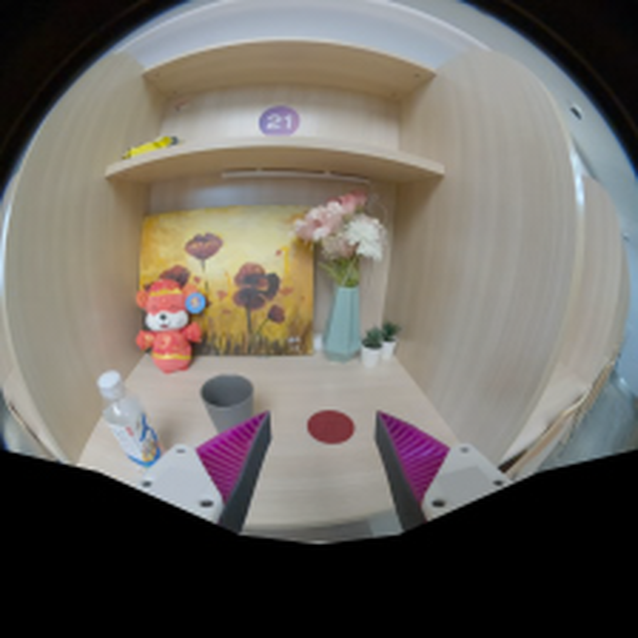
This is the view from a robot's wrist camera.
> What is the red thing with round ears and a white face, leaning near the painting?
A stuffed toy animal
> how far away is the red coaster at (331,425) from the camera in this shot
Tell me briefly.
About 44 centimeters.
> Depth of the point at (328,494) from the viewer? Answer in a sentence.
It's 30 centimeters away.
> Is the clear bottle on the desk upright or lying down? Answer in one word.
Upright
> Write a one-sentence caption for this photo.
A gripper reaches toward a wooden desk cubicle decorated with a flower painting, a vase of flowers and a plush toy.
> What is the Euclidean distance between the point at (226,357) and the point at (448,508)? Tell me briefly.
Roughly 67 centimeters in a straight line.
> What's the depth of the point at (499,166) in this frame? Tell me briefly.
Roughly 25 centimeters from the viewpoint.
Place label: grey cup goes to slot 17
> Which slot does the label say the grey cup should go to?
The label says the grey cup should go to slot 17.
